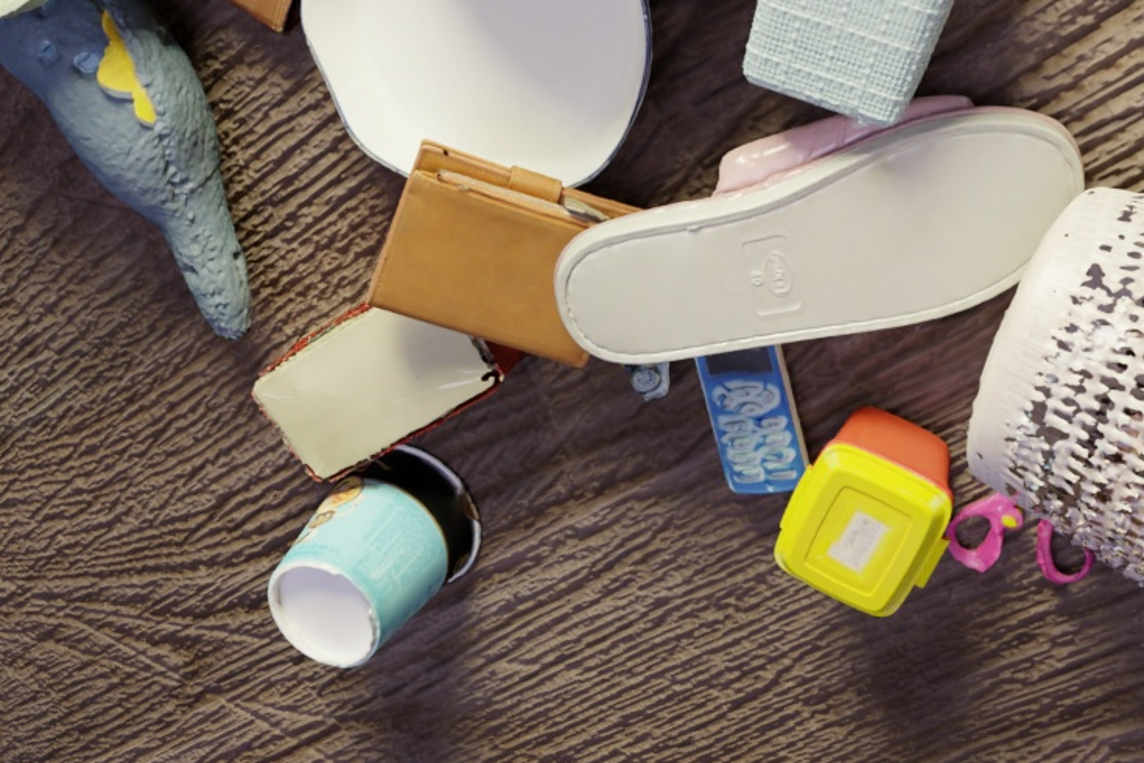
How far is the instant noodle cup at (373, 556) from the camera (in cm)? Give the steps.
Endpoints: (284, 638), (461, 478)
Physical size ≈ 15.3 cm
Size in pixels = √((461 − 284)² + (638 − 478)²) = 239 px
Focal length ≈ 1430 px
Distance from the camera = focal length × physical size ÷ size in pixels = 1430 × 15.3 ÷ 239 = 91.5 cm
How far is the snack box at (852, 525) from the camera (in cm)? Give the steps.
Endpoints: (920, 425), (828, 596)
Physical size ≈ 10.6 cm
Size in pixels = √((920 − 828)² + (596 − 425)²) = 194 px
Distance from the camera = focal length × physical size ÷ size in pixels = 1430 × 10.6 ÷ 194 = 78.1 cm
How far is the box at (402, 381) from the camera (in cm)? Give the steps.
Endpoints: (313, 478), (518, 351)
Physical size ≈ 14.9 cm
Size in pixels = √((518 − 313)² + (478 − 351)²) = 241 px
Distance from the camera = focal length × physical size ÷ size in pixels = 1430 × 14.9 ÷ 241 = 88.4 cm
